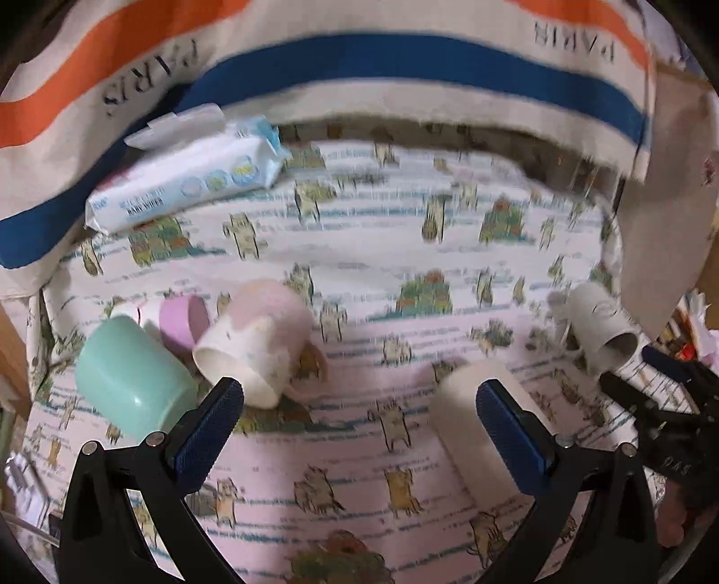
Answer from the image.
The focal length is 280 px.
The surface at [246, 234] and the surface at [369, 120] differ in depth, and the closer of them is the surface at [246, 234].
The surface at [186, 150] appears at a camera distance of 18.5 cm.
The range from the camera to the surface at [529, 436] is 6.5 cm.
